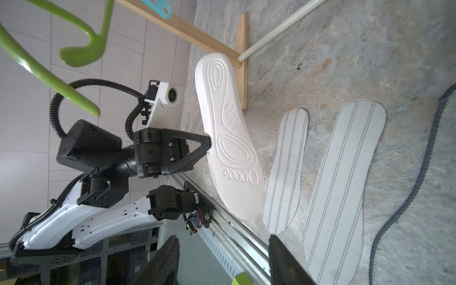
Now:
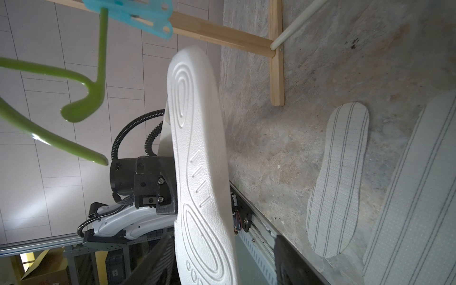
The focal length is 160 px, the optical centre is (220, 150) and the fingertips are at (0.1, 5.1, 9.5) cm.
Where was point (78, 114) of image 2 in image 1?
[78, 59]
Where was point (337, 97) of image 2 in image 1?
[287, 104]
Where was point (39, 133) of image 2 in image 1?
[30, 62]
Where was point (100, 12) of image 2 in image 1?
out of view
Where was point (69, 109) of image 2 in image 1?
[69, 52]
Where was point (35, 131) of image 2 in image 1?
[26, 59]
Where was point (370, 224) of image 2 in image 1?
[308, 199]
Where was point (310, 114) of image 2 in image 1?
[267, 117]
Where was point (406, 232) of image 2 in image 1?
[329, 200]
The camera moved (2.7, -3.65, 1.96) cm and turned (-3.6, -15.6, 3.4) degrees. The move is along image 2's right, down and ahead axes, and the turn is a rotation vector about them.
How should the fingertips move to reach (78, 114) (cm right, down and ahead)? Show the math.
Same point in image 1: (78, 59)
Lens distortion: small
Corrected for the turn = (78, 59) rotated by (3.6, 15.6, -3.4) degrees = (135, 69)
Disparity in x = 135 - 78 = 57 px
Pixels from centre = 135 - 220 = -85 px
Depth = (focal length * move right - pixels from centre * move ahead) / disparity = (160 * 2.7 - (-85) * 1.96) / 57 = (432 - (-166.6)) / 57 = 598.6 / 57 = 10.5 cm
Right of the camera = (x - centre x) * depth / focal length = (78 - 220) * 10.5 / 160 = -9.3 cm
Down from the camera = (y - centre y) * depth / focal length = (114 - 150) * 10.5 / 160 = -2.4 cm
Offset = (right, down, depth) - fingertips = (-9.3, -2.4, 10.5) - (0.1, 5.1, 9.5) = (-9.4, -7.5, 1.0) cm
Would the fingertips close on that exact spot? no
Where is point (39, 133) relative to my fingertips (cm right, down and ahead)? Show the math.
Same point in image 1: (30, 62)
Lens distortion: small
Corrected for the turn = (30, 62) rotated by (3.6, 15.6, -3.4) degrees = (104, 79)
Disparity in x = 104 - 39 = 65 px
Pixels from centre = 104 - 220 = -116 px
Depth = (focal length * move right - pixels from centre * move ahead) / disparity = (160 * 2.7 - (-116) * 1.96) / 65 = (432 - (-227.36)) / 65 = 659.36 / 65 = 10.1 cm
Right of the camera = (x - centre x) * depth / focal length = (39 - 220) * 10.1 / 160 = -11.4 cm
Down from the camera = (y - centre y) * depth / focal length = (133 - 150) * 10.1 / 160 = -1.1 cm
Offset = (right, down, depth) - fingertips = (-11.4, -1.1, 10.1) - (0.1, 5.1, 9.5) = (-11.5, -6.2, 0.6) cm
Would the fingertips close on that exact spot? no
